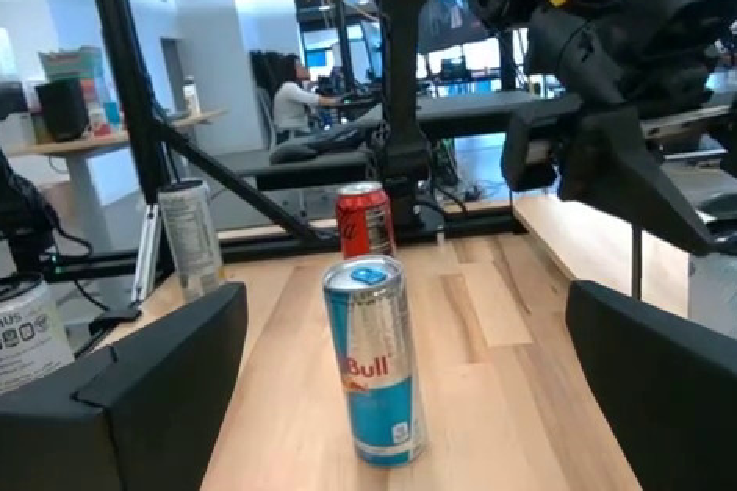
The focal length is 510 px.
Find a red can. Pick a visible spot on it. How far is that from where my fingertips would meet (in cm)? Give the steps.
Where the fingertips would meet: at (417, 299), depth: about 10.9 cm
Red can: at (363, 218), depth: about 59.6 cm
Ahead = object depth - fingertip depth = 59.6 - 10.9 = 48.7 cm
Right of the fingertips: about -1.6 cm
Down from the fingertips: about -1.3 cm
Straight-line distance = sqrt(ahead^2 + right^2 + down^2) = sqrt(48.7^2 + (-1.6)^2 + (-1.3)^2) = 48.7 cm
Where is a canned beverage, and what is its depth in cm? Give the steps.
Location: (183, 196)
Edges: (169, 245), (216, 233)
Apparent size = sqrt((216 - 169)^2 + (245 - 233)^2) = 49 px
Physical size: about 5.7 cm
Distance = focal length * physical size / apparent size = 510 * 5.7 / 49 = 59.3 cm
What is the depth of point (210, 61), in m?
4.98
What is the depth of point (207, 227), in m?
0.62
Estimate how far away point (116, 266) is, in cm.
81.0
